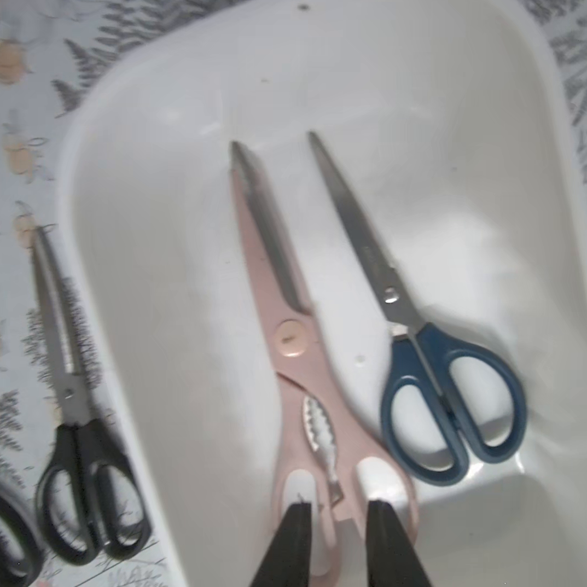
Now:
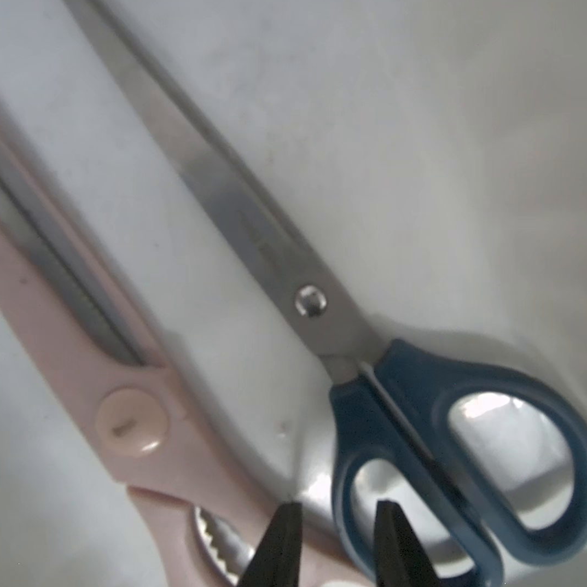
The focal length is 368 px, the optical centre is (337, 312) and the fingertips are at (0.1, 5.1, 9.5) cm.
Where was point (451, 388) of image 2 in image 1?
[454, 351]
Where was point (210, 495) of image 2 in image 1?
[319, 389]
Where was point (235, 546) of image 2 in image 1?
[320, 427]
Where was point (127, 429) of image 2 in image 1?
[289, 340]
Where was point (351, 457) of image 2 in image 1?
[396, 381]
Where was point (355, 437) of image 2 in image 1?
[402, 368]
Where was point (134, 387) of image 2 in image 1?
[297, 320]
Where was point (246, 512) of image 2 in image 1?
[335, 404]
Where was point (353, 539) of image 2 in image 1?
[389, 432]
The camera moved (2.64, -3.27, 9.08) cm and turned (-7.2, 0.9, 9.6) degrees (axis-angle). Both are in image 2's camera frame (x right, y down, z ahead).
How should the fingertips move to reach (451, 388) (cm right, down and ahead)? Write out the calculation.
Same point in image 1: (454, 351)
Lens distortion: small
With the camera's turn undone = (454, 351) rotated by (7.2, -0.9, -9.6) degrees = (448, 285)
Shift in y = 285 - 388 = -103 px
Pixels from centre = 285 - 312 = -27 px
Depth = (focal length · move down - pixels from centre · move ahead) / shift = (368 · (-3.27) - (-27) · 9.08) / (-103) = (-1203.36 - (-245.16)) / (-103) = -958.2 / (-103) = 9.3 cm
Right of the camera = (x - centre x) · depth / focal length = (451 - 337) · 9.3 / 368 = 2.9 cm
Down from the camera = (y - centre y) · depth / focal length = (388 - 312) · 9.3 / 368 = 1.9 cm
From the fingertips = (right, down, depth) - fingertips = (2.9, 1.9, 9.3) - (0.1, 5.1, 9.5) = (2.8, -3.2, -0.2) cm
Would closing now pinch that exact spot? no
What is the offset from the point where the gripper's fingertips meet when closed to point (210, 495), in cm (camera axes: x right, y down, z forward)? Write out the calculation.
Same point in image 1: (319, 389)
Lens distortion: small
With the camera's turn undone = (319, 389) rotated by (7.2, -0.9, -9.6) degrees = (323, 344)
Shift in y = 344 - 495 = -151 px
Pixels from centre = 344 - 312 = 32 px
Depth = (focal length · move down - pixels from centre · move ahead) / shift = (368 · (-3.27) - 32 · 9.08) / (-151) = (-1203.36 - 290.56) / (-151) = -1493.92 / (-151) = 9.9 cm
Right of the camera ≈ -3.4 cm
Down from the camera ≈ 4.6 cm
From the fingertips = (right, down, depth) - fingertips = (-3.4, 4.6, 9.9) - (0.1, 5.1, 9.5) = (-3.5, -0.5, 0.4) cm
Would closing now pinch that exact spot? maybe
